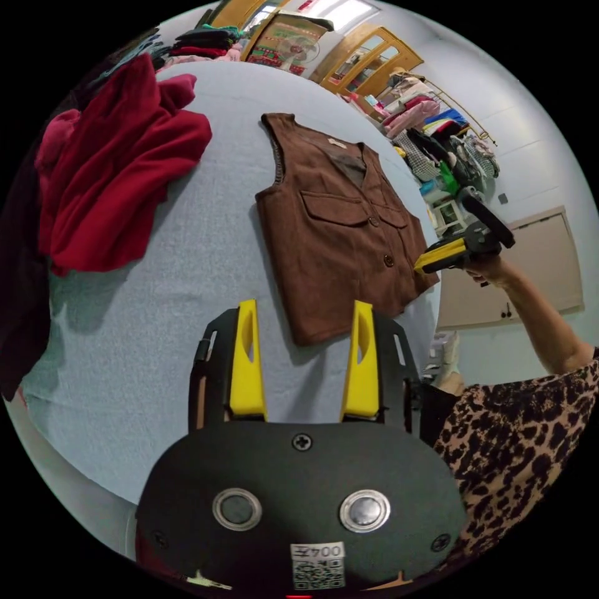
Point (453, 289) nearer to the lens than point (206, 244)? No
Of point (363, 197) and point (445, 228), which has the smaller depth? point (363, 197)
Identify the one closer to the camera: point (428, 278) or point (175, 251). point (175, 251)
